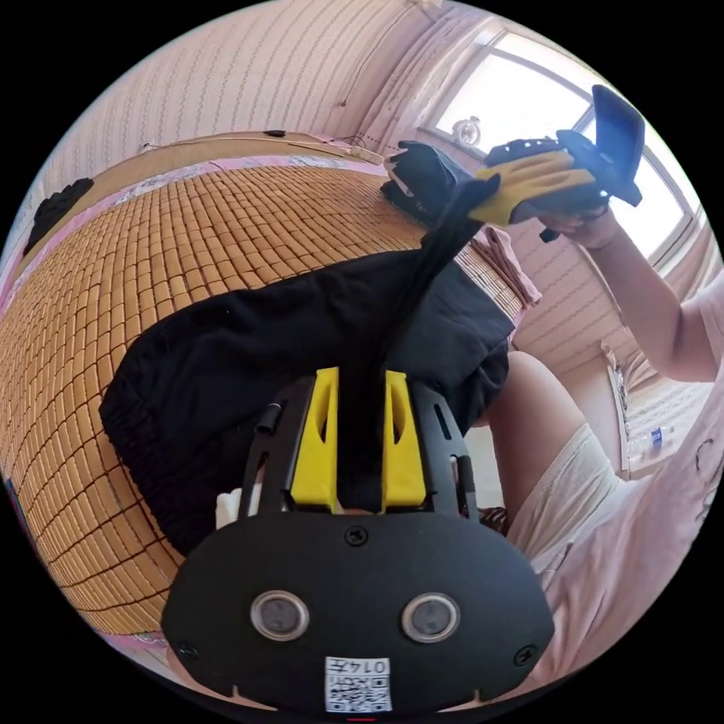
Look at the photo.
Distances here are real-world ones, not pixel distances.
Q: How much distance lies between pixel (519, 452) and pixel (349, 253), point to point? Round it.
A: roughly 0.54 m
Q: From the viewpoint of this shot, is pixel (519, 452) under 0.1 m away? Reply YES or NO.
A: NO
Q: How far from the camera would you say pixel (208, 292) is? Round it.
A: 0.27 m.
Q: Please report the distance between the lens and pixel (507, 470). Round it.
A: Looks like 0.36 m.
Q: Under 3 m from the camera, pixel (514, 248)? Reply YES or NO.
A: YES
